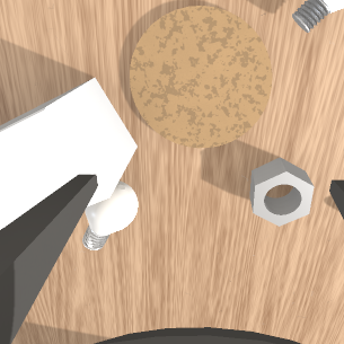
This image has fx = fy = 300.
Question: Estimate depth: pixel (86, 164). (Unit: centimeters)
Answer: 15.3 cm

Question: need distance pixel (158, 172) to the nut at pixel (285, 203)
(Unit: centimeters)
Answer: 9.5 cm

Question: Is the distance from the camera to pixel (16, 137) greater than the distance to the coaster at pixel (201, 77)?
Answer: no

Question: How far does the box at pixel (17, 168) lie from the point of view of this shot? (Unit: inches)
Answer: 6.2 in

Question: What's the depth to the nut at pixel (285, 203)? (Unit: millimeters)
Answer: 213 mm

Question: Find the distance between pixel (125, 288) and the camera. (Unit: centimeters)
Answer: 28.9 cm

